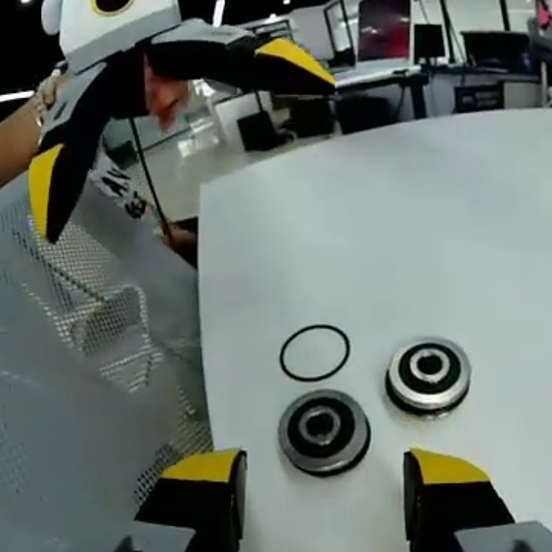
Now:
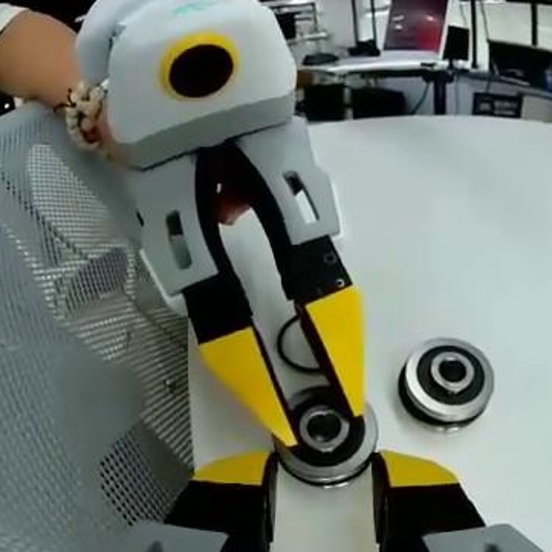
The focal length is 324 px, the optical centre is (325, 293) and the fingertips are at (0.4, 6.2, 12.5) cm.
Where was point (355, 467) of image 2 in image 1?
[349, 456]
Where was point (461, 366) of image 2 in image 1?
[437, 360]
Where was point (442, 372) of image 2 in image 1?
[421, 367]
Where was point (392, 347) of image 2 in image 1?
[375, 350]
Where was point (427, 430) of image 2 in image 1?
[413, 419]
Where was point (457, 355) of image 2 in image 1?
[434, 350]
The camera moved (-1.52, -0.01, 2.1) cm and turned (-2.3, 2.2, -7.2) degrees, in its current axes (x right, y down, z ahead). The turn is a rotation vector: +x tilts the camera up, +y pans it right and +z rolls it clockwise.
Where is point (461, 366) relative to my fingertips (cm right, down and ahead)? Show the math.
Same point in image 1: (437, 360)
Lens distortion: significant, but it mostly cancels in the depth
Without the rotation = (437, 360) rotated by (2.3, -2.2, 7.2) degrees = (414, 358)
Disparity in x = 414 - 461 = -47 px
Pixels from centre = 414 - 325 = 89 px
Depth = (focal length * move right - pixels from centre * move ahead) / disparity = (324 * (-1.52) - 89 * 2.1) / (-47) = (-492.48 - 186.9) / (-47) = -679.38 / (-47) = 14.5 cm
Right of the camera ~ 6.5 cm
Down from the camera ~ 3.5 cm
Offset = (right, down, depth) - fingertips = (6.5, 3.5, 14.5) - (0.4, 6.2, 12.5) = (6.1, -2.7, 2.0) cm
Is that point where the fingertips would close? no
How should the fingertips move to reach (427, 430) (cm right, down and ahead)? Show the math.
Same point in image 1: (413, 419)
Lens distortion: significant, but it mostly cancels in the depth
Without the rotation = (413, 419) rotated by (2.3, -2.2, 7.2) degrees = (383, 412)
Disparity in x = 383 - 427 = -44 px
Pixels from centre = 383 - 325 = 58 px
Depth = (focal length * move right - pixels from centre * move ahead) / disparity = (324 * (-1.52) - 58 * 2.1) / (-44) = (-492.48 - 121.8) / (-44) = -614.28 / (-44) = 14.0 cm
Right of the camera ~ 4.9 cm
Down from the camera ~ 6.6 cm
Offset = (right, down, depth) - fingertips = (4.9, 6.6, 14.0) - (0.4, 6.2, 12.5) = (4.5, 0.4, 1.5) cm
Is that point where the fingertips would close? maybe
